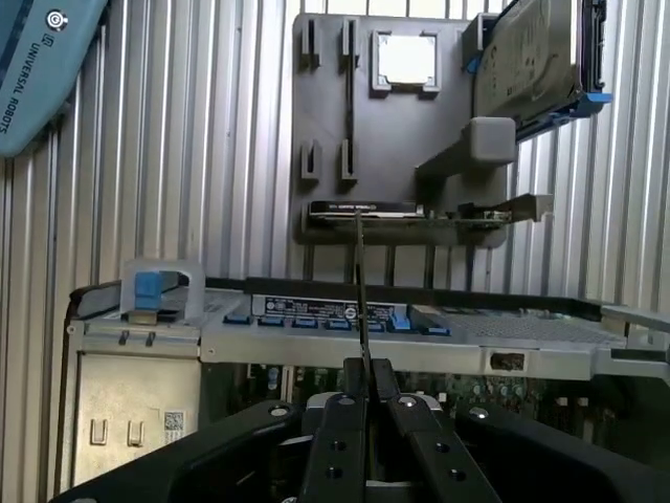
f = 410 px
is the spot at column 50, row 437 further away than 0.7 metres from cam nope
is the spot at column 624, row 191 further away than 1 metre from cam nope
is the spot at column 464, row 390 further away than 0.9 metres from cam nope
